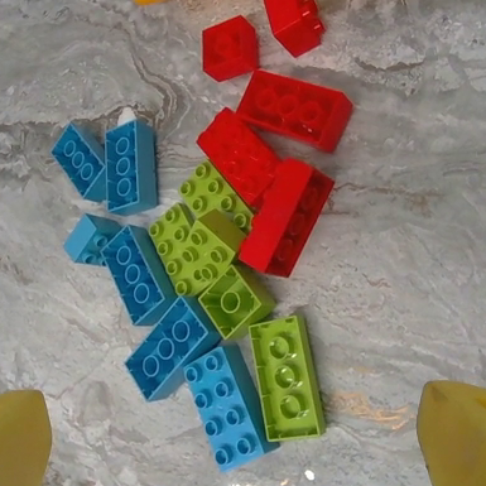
In this wrist-cam shot, is the lime green brick @ column 280, row 345 on the left or the right side of the fingers? Tell me briefly. -> Right.
Could you work out how far sideways the hand has to go to line up with the blue lego @ column 221, row 385 (cm)? Tell me briefly. -> From here, 0.4 cm left.
